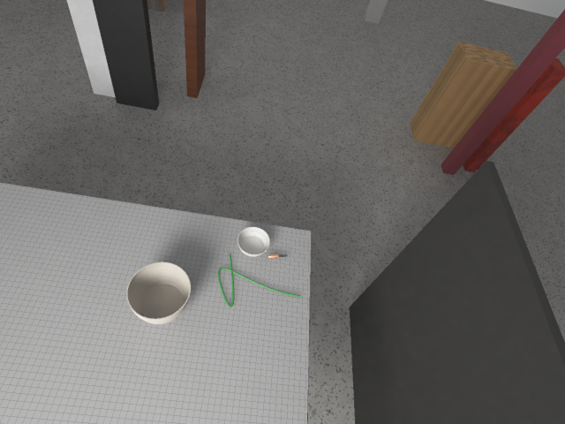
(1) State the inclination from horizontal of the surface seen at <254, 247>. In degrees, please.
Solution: around 0 deg
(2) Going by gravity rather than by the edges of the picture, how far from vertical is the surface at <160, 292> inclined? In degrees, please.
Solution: around 90 deg
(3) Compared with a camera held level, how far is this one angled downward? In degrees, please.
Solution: around 53 deg
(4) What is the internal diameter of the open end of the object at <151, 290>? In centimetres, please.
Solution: around 14.8 cm
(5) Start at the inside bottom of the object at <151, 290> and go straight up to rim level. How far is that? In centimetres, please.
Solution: around 9.4 cm
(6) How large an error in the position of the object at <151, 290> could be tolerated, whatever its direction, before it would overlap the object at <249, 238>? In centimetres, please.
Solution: around 18.9 cm
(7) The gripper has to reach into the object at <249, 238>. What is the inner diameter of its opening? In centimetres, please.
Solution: around 9.7 cm
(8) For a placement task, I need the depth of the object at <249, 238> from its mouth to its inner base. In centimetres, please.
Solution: around 3.3 cm
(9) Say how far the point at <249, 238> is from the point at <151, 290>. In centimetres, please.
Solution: around 32.4 cm
